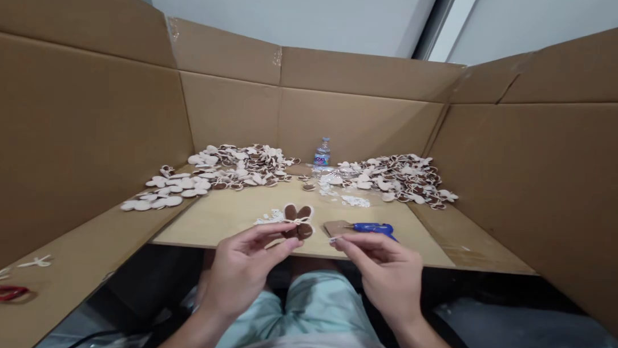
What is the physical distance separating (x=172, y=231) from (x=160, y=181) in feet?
0.866

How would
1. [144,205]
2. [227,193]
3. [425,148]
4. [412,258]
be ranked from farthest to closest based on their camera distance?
1. [425,148]
2. [227,193]
3. [144,205]
4. [412,258]

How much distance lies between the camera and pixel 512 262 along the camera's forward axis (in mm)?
419

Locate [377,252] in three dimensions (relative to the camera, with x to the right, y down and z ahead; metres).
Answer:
(0.087, 0.131, 0.234)

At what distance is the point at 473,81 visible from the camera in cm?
60.2

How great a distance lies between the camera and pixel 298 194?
0.622 meters

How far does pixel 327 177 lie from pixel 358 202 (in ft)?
0.647

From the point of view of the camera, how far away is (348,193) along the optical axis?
65.4 centimetres

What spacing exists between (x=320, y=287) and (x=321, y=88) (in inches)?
35.28

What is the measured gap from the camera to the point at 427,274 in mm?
673

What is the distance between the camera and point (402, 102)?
765 millimetres

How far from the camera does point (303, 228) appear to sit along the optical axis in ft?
0.766

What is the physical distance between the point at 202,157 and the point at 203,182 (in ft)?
0.792

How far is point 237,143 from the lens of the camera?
31.55 inches

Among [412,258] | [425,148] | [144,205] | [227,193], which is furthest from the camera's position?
[425,148]

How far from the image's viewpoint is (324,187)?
26.67 inches

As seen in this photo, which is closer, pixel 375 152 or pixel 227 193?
pixel 227 193

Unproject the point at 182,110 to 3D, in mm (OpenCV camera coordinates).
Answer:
(-461, -310, 645)

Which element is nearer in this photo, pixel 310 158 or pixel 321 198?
pixel 321 198

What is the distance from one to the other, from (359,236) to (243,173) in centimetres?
57.8

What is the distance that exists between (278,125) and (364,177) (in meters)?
0.496

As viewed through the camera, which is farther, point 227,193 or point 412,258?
point 227,193

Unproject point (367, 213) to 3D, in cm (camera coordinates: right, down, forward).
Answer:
(17.7, 15.5, 54.7)
